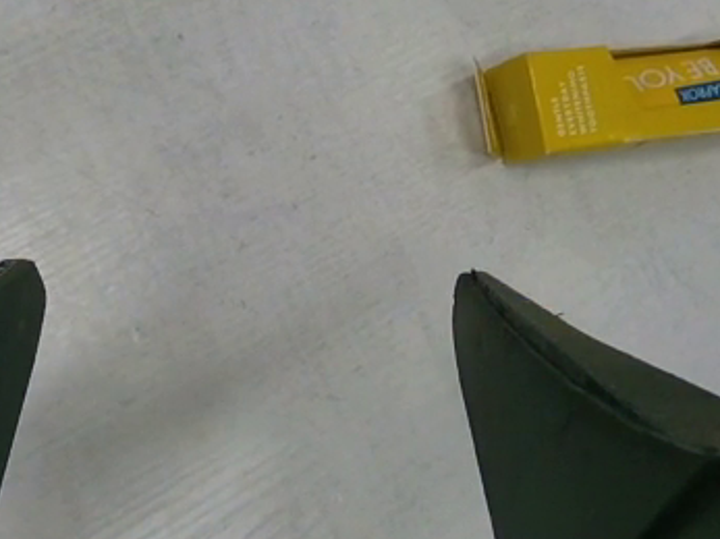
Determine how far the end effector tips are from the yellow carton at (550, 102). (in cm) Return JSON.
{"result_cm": 18.3}
